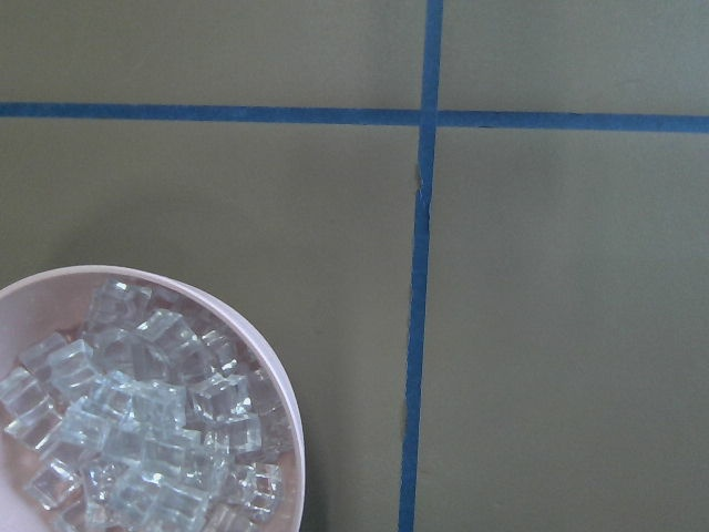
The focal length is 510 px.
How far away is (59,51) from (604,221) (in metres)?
0.369

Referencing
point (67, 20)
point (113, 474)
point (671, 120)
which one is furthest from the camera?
point (67, 20)

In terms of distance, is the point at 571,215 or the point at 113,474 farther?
the point at 571,215

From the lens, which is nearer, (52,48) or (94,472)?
(94,472)

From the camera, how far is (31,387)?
0.956ft

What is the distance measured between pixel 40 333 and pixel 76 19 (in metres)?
0.207

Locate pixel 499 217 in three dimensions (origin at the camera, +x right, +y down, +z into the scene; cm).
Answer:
(8.9, -2.9, 31.9)

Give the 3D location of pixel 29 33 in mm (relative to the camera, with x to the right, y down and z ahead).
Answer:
(-219, -155, 342)

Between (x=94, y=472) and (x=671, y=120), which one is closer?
(x=94, y=472)

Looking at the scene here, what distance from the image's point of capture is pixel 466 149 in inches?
12.53

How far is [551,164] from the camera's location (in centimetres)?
31.4

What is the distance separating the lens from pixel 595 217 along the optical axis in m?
0.313

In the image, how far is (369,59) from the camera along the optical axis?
0.321m

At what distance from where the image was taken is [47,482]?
28.8 cm

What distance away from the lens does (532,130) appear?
0.314 meters

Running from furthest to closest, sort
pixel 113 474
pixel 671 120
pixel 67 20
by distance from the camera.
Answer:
pixel 67 20 > pixel 671 120 > pixel 113 474

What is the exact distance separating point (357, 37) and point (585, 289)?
0.212m

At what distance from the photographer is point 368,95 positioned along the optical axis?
322 millimetres

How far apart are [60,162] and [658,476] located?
43.7 cm

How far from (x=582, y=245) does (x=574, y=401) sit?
9.8 centimetres

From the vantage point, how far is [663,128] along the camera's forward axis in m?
0.306

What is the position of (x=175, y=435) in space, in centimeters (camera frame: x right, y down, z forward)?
(-9.8, 9.3, 27.9)

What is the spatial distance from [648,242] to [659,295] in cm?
3.3
